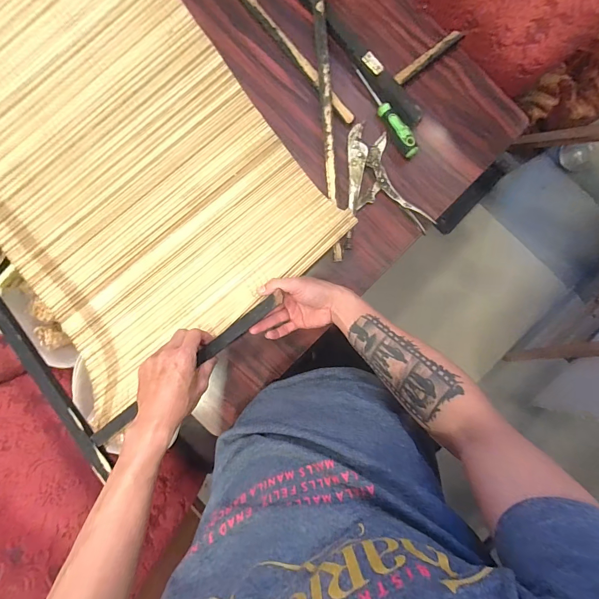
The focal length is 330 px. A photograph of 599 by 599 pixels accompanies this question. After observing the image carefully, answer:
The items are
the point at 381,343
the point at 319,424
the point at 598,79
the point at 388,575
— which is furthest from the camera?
the point at 598,79

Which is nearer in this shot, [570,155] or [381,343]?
[381,343]

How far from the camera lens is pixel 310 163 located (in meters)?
0.598

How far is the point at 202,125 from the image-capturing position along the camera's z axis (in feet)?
1.960

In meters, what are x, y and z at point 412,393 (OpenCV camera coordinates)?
(0.130, 0.108, 0.385)

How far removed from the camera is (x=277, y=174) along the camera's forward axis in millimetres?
603

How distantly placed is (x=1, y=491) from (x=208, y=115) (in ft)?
2.408

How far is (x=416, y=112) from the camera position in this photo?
0.580 meters

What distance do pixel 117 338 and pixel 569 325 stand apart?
1.313m

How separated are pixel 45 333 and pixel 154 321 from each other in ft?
1.217

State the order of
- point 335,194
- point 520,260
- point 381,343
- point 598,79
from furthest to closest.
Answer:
point 520,260 > point 598,79 > point 335,194 > point 381,343

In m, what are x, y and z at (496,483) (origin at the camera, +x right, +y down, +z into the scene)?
(0.150, 0.140, 0.254)

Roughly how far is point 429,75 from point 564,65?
506 mm

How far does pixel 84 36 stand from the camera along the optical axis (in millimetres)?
591

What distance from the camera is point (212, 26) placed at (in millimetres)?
592

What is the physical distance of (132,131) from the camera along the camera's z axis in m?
0.600

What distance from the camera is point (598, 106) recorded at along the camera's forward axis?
0.847 m

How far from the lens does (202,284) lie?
58.2 centimetres

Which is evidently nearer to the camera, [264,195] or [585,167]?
[264,195]

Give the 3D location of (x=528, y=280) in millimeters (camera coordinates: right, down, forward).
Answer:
(901, -74, 1310)

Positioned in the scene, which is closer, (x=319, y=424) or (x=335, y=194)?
(x=319, y=424)

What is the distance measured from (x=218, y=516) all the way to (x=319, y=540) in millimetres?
102

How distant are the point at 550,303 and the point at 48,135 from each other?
170.7 cm
